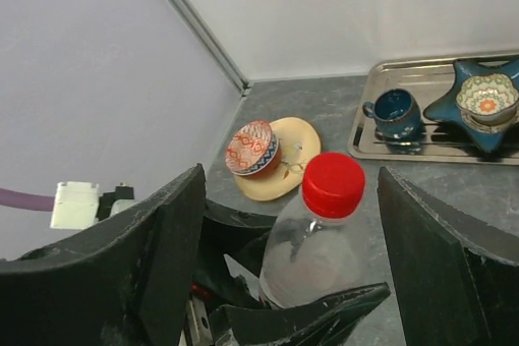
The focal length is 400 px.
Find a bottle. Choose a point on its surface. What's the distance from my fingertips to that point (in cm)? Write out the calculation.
Where the fingertips would meet: pixel (291, 177), depth: about 14.9 cm
Bottle: pixel (314, 258), depth: about 22.1 cm
Forward = object depth - fingertip depth = 22.1 - 14.9 = 7.2 cm
Right of the fingertips: about 1.2 cm
Down from the fingertips: about 5.5 cm
Distance = sqrt(forward^2 + right^2 + down^2) = sqrt(7.2^2 + 1.2^2 + 5.5^2) = 9.1 cm
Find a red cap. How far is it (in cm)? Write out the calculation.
Position in the image: (335, 179)
Opposite edges: (333, 153), (333, 218)
Apparent span = 218 - 153 = 65 px
Actual span: about 3.3 cm
Depth = focal length * actual span / apparent span = 400 * 3.3 / 65 = 20.3 cm
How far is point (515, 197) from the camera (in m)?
0.592
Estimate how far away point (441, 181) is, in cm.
66.0
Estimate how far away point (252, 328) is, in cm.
19.4
